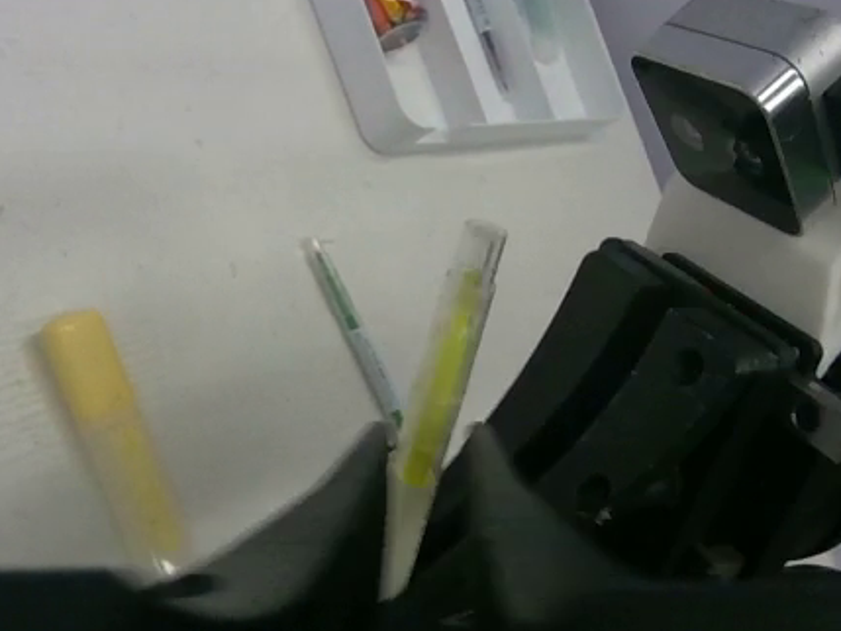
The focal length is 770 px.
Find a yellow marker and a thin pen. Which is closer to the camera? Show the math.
Yellow marker: at (114, 436), depth ≈ 29.6 cm
Thin pen: at (353, 330), depth ≈ 40.7 cm
Compare the depths: 29.6 < 40.7
Answer: yellow marker
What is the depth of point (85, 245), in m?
0.318
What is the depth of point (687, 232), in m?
0.192
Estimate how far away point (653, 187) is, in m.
0.700
